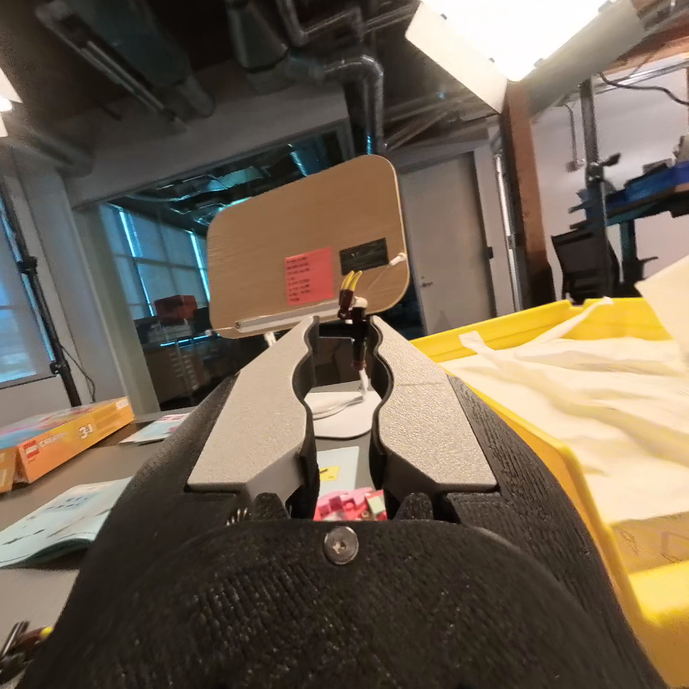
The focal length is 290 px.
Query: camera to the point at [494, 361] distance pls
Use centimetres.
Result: 25.0 cm
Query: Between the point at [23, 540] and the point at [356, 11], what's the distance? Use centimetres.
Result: 312.5 cm
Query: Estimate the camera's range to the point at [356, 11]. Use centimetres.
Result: 204.7 cm
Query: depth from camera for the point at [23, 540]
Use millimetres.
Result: 284 mm
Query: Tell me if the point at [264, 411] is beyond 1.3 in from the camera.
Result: yes
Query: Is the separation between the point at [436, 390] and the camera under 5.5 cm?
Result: no
